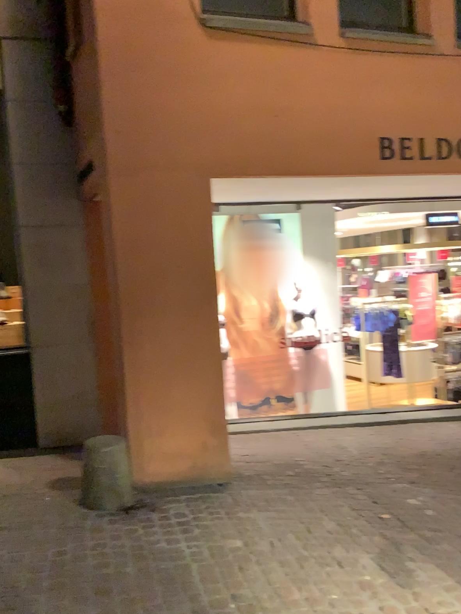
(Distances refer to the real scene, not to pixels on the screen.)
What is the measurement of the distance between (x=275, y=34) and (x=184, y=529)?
3.45m

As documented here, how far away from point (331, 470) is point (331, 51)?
3192 mm

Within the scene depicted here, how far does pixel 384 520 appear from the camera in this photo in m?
3.80

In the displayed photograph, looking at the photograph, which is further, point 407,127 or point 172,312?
point 407,127

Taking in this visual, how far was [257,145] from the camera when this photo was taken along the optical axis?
4559 mm

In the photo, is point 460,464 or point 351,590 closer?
point 351,590

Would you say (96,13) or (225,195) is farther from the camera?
(225,195)

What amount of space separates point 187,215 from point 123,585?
95.8 inches

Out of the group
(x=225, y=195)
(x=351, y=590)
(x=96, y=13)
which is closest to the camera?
(x=351, y=590)

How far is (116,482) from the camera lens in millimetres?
3942

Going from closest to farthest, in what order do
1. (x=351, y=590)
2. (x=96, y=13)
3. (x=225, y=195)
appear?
(x=351, y=590)
(x=96, y=13)
(x=225, y=195)

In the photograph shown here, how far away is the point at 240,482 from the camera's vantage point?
4466 millimetres

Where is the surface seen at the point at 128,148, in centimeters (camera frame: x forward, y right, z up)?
(420, -68, 107)

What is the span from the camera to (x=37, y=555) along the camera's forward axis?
323 cm

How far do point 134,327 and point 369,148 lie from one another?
90.6 inches

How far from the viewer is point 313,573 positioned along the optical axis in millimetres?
3114

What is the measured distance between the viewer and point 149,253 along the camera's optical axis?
4.27 meters

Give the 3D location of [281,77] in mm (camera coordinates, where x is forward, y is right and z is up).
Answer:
(4600, 374, 1687)

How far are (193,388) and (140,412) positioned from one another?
41 cm

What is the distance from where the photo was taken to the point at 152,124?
14.0 ft

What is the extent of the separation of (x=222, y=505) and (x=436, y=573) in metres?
1.40

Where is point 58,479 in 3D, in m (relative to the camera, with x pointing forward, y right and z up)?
(4.41, -1.22, -1.23)

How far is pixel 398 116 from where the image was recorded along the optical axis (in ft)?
16.1
